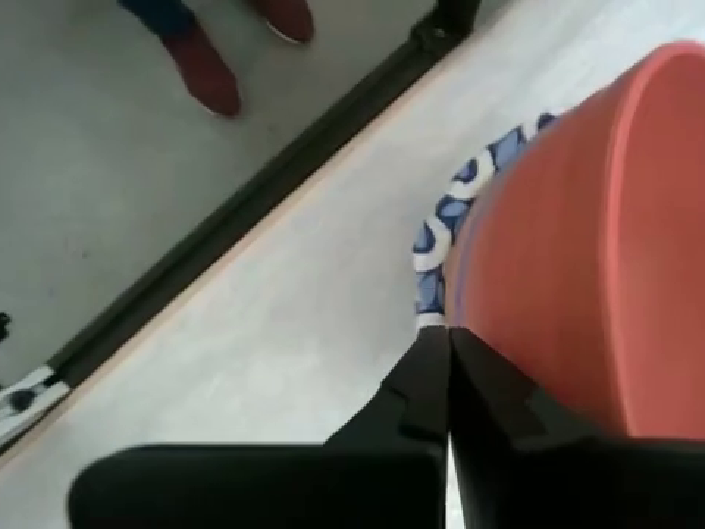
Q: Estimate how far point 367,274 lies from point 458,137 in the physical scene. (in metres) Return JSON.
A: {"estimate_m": 0.10}
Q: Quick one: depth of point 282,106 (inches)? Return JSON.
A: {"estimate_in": 45}
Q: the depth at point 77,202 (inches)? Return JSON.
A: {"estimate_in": 45}
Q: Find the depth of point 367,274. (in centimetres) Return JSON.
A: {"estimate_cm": 27}
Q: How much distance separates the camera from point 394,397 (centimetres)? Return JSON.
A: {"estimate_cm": 7}
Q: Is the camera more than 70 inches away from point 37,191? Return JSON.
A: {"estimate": false}
